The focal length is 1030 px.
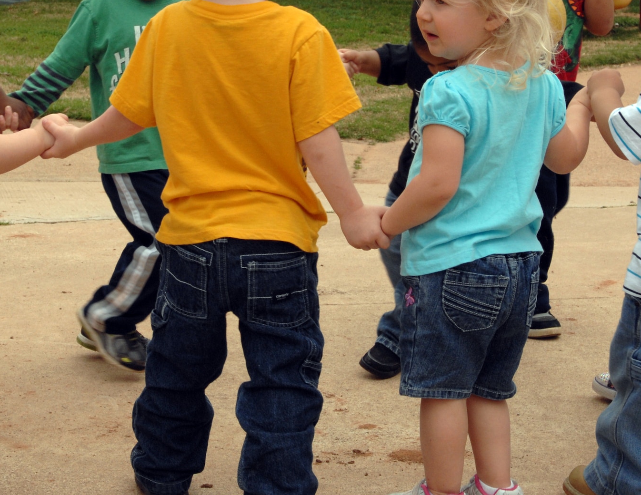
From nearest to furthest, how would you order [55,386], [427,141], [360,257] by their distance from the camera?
[427,141]
[55,386]
[360,257]

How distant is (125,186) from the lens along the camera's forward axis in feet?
11.4

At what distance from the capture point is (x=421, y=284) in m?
2.45

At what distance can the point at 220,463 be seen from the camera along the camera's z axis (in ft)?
9.71

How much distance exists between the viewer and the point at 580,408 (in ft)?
10.9

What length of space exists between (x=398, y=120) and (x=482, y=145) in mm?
5886

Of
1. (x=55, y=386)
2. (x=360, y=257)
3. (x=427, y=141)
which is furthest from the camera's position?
(x=360, y=257)

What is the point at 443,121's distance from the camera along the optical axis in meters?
2.31

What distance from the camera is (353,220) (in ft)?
8.02

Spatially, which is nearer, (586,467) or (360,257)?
(586,467)

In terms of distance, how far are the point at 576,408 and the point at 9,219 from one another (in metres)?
3.30

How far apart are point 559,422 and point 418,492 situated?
0.86 meters

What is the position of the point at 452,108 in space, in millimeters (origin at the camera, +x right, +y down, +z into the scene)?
(298, -314, 2310)

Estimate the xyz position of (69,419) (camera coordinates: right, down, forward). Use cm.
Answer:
(-78, 53, 325)

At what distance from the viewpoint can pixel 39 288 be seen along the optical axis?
4.43 m

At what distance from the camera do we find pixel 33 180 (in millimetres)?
6402

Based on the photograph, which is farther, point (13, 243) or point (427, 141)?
point (13, 243)

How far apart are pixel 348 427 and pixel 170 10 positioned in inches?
55.5

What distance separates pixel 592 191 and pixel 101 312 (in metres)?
3.76

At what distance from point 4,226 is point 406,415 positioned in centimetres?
288

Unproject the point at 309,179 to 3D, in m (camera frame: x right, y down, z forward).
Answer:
(-0.08, -0.48, 7.29)

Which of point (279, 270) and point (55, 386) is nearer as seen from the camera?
point (279, 270)

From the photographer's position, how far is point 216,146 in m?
2.42
